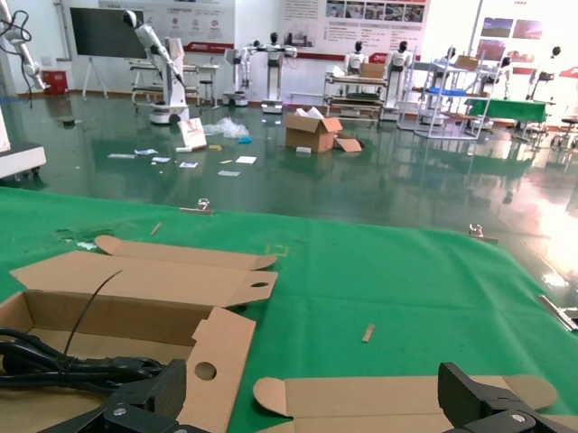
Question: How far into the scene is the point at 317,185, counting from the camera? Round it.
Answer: 317 centimeters.

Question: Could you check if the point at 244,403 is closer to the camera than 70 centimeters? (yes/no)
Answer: Yes.

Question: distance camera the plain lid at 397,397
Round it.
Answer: 36 centimeters.

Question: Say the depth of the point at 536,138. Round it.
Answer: 513 centimeters.

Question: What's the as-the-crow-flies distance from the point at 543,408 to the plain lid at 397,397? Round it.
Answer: 15 centimeters.

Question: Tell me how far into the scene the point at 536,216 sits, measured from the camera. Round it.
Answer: 277 centimeters.

